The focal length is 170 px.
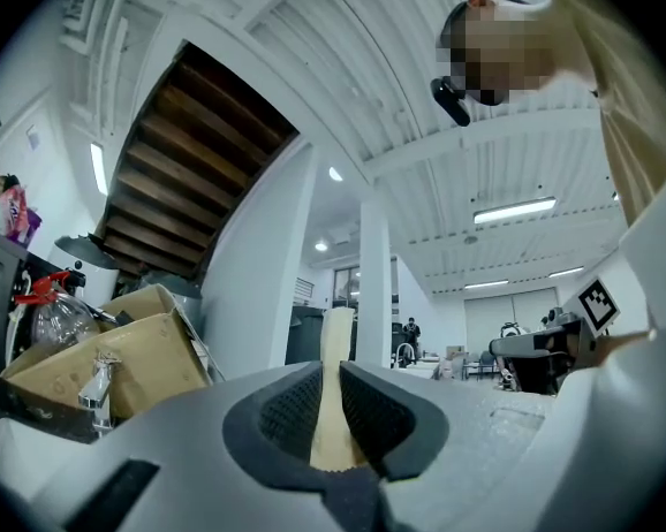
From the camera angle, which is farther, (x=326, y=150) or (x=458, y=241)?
(x=458, y=241)

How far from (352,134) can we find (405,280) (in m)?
6.183

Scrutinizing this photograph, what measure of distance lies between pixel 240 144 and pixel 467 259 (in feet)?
15.709

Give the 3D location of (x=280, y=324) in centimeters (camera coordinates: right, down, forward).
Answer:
(-26.5, 29.3, 83.1)

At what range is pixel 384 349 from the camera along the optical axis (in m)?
1.304

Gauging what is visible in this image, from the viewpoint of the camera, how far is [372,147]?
164.6 cm

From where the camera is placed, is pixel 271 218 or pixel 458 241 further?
pixel 458 241

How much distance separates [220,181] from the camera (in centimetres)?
147.2

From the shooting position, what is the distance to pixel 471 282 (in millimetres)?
4374

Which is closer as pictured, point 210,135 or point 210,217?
point 210,135

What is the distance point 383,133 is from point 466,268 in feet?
14.071

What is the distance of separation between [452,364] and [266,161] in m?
6.926

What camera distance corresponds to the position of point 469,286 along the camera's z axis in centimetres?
435.3

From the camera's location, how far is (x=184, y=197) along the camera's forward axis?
4.669 feet

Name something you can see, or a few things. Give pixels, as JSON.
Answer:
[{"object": "faucet", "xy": [98, 392]}]

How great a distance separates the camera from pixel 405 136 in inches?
57.92

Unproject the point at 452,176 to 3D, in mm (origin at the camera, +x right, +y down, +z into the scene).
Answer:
(1463, -1118, 1784)

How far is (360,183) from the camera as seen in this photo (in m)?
1.789
